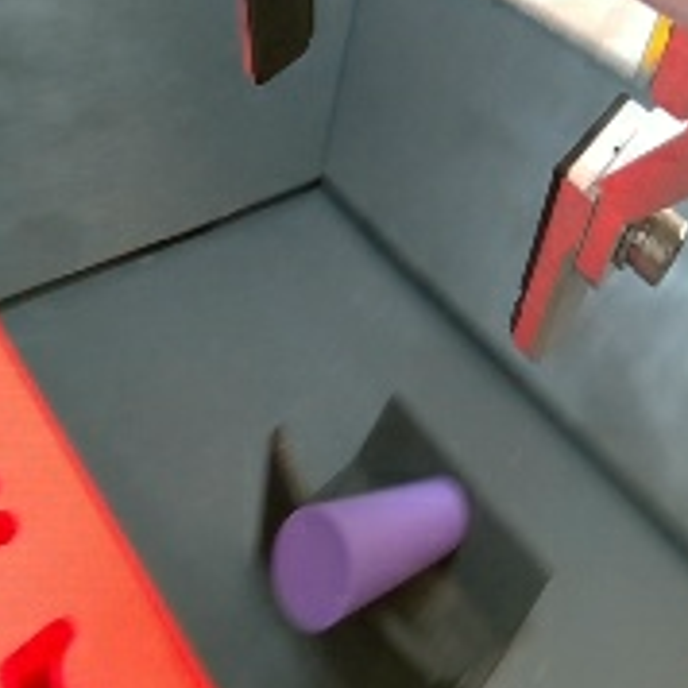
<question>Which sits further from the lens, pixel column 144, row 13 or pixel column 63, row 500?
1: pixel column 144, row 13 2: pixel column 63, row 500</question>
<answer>1</answer>
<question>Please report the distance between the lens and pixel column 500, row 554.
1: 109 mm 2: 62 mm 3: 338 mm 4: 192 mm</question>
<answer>3</answer>
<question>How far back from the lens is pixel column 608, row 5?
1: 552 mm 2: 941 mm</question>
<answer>1</answer>
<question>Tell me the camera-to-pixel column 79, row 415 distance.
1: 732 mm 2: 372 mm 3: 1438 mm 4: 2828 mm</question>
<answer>2</answer>
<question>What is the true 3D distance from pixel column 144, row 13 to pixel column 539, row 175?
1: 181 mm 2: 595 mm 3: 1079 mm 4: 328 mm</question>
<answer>4</answer>
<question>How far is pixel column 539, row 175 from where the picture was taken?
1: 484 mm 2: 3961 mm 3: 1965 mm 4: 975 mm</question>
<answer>1</answer>
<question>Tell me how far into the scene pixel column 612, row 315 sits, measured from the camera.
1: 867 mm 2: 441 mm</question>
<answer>2</answer>
